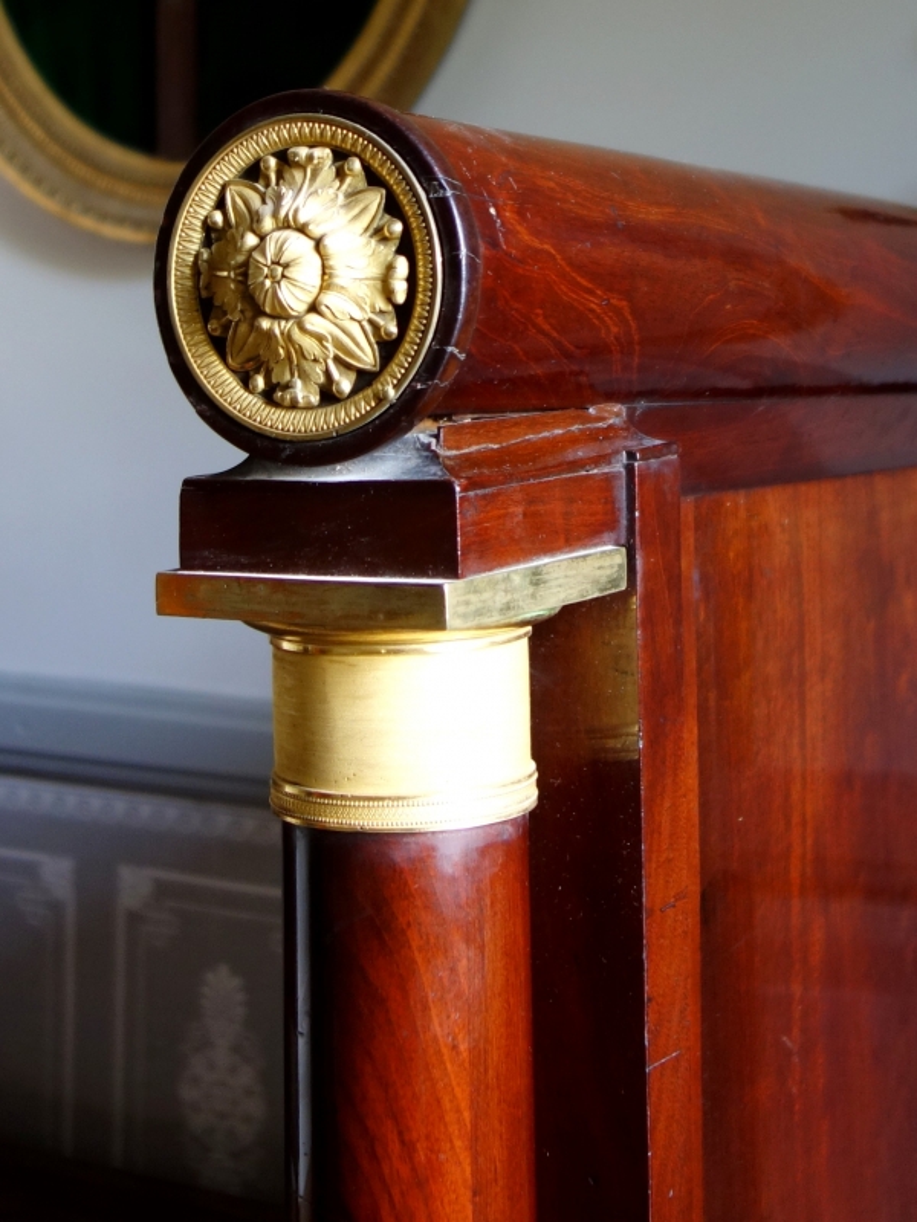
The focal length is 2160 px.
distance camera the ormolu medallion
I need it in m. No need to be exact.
Maybe 0.64 m.

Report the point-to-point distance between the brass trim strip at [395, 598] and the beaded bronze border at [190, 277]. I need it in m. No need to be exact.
My estimate is 0.12 m.

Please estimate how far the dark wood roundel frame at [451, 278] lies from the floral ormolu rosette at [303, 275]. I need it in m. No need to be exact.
0.04 m or so.

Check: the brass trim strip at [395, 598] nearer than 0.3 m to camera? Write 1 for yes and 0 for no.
0

